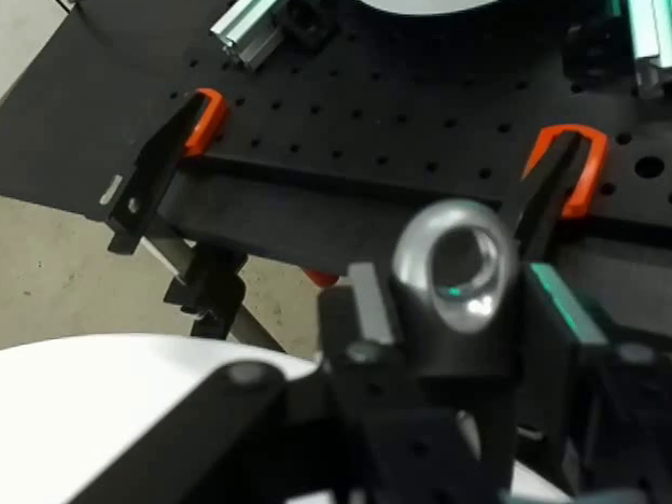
What's the additional depth of the surface at (666, 126) compared with the surface at (489, 248), in mm? No need to be exact. Answer: 162 mm
Range to the surface at (14, 204), in mm? No need to be exact. Answer: 1719 mm
depth check: the surface at (476, 214) vs the surface at (614, 21), which is farther Answer: The surface at (614, 21)
Can you tell how far the surface at (439, 373) is from the camera, in mm? No need to be exact. Answer: 158 mm
What's the length of the vector from the surface at (489, 248) to the surface at (614, 21), in mm? No need to be exact. Answer: 216 mm
